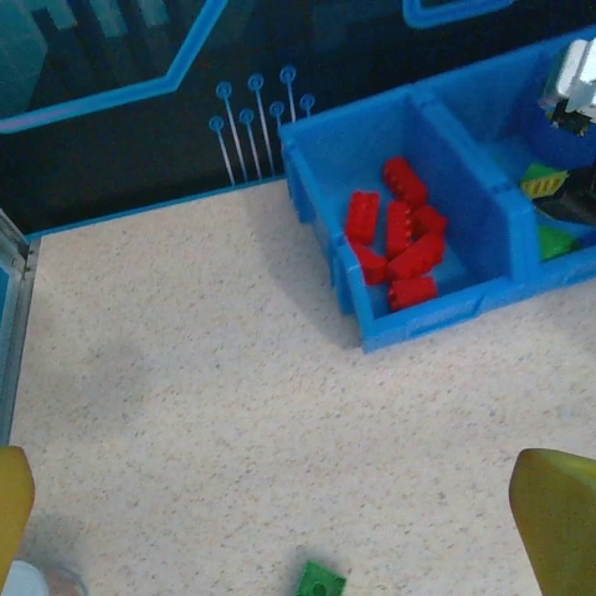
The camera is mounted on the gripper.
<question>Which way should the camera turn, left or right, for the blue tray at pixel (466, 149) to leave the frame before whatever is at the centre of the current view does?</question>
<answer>Left.</answer>
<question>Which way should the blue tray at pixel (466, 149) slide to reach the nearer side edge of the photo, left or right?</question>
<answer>Right.</answer>
